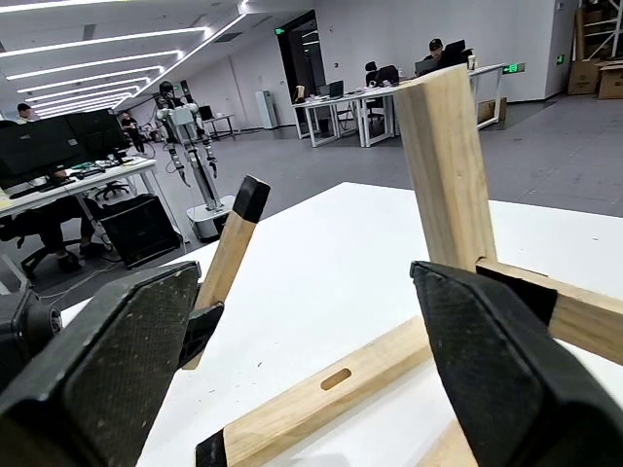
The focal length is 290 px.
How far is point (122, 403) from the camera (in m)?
0.068
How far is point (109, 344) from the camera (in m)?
0.063
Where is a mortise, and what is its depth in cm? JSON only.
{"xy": [345, 374], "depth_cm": 26.1}
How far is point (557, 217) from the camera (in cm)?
42.4
